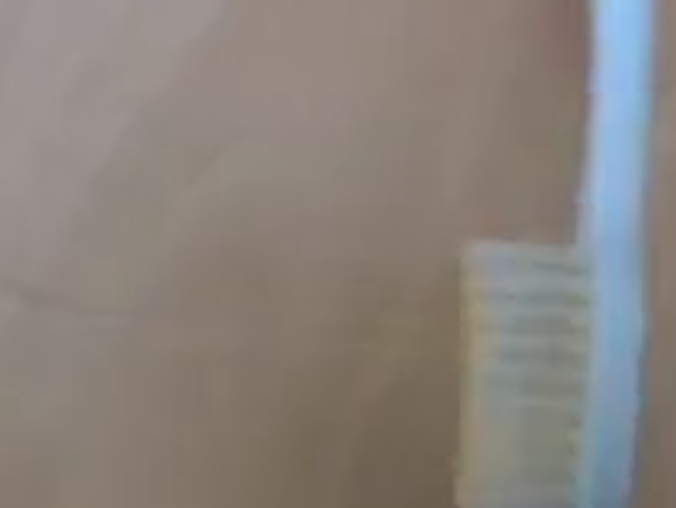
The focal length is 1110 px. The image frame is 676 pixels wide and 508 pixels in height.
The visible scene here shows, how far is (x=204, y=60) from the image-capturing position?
108 millimetres

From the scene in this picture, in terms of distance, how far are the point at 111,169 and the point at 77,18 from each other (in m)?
0.014

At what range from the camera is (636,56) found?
0.111 metres

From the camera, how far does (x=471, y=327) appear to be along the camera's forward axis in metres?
0.107

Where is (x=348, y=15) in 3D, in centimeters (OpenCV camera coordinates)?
(0.1, -2.2, 10.9)

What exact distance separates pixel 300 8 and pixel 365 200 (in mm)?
19

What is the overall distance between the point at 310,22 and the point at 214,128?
0.53 inches

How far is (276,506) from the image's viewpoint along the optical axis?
10.6 centimetres

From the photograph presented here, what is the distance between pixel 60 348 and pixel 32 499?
0.014m

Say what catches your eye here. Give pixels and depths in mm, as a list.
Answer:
- orange-handled toothbrush (602, 173): 109 mm

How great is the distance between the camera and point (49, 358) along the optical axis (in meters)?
0.105

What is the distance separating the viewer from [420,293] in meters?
0.107

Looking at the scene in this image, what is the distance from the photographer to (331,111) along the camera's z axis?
109 mm

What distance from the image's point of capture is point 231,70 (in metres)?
0.108

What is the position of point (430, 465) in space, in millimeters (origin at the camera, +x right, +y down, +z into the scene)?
(9, 20, 106)
